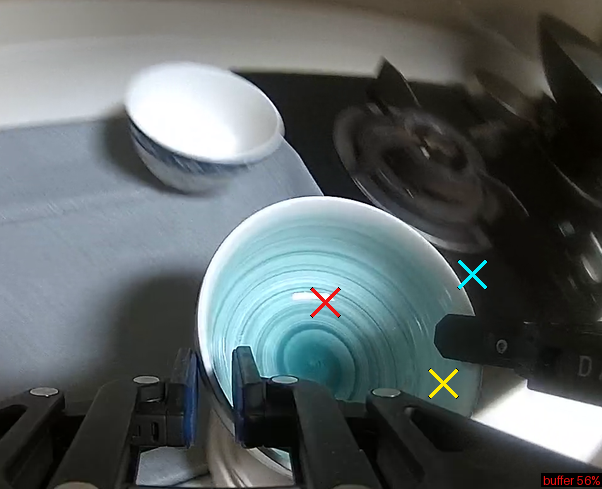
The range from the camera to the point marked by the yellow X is 19.5 cm.
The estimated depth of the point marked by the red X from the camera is 21.6 cm.
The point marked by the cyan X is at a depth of 41.9 cm.
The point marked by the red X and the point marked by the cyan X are 25.2 cm apart.
